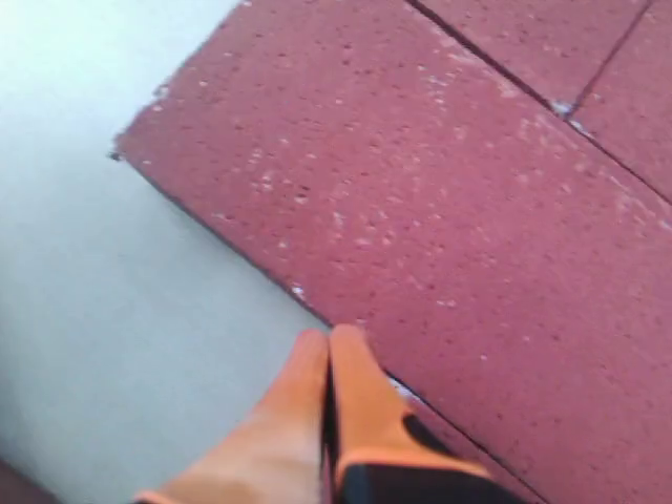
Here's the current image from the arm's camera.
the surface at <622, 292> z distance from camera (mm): 193
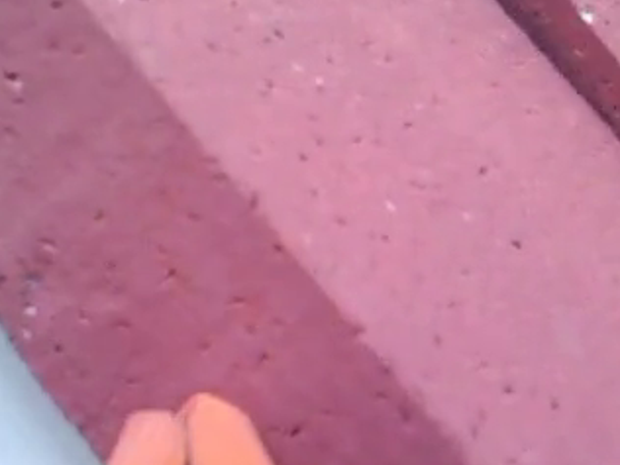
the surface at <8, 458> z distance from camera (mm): 192
